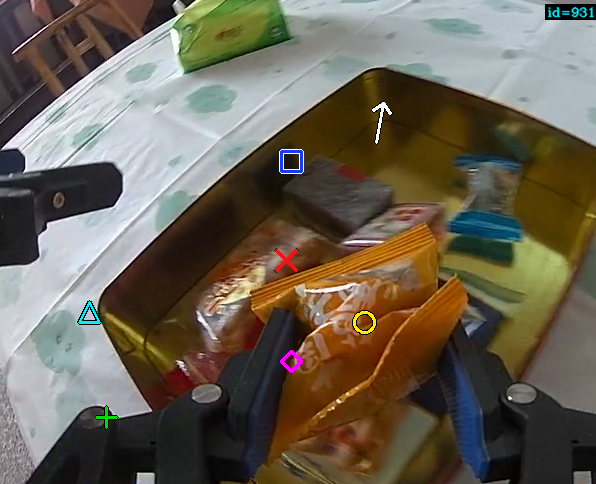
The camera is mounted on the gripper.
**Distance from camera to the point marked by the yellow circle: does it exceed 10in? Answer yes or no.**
No.

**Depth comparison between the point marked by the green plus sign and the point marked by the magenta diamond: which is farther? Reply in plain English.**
Ranking the point marked by the green plus sign and the point marked by the magenta diamond by depth, the farther comes out as the point marked by the magenta diamond.

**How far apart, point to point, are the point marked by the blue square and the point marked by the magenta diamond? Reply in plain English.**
The segment joining the point marked by the blue square and the point marked by the magenta diamond has a length of 6in.

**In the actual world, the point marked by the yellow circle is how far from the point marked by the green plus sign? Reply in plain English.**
The distance separating the point marked by the yellow circle and the point marked by the green plus sign is roughly 3in.

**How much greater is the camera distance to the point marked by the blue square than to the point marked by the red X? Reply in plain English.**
With the point marked by the red X set to zero depth, the point marked by the blue square sits at 2in.

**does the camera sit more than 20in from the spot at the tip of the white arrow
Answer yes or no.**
No.

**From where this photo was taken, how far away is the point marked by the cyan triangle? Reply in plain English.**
The camera sees the point marked by the cyan triangle at a depth of 10in.

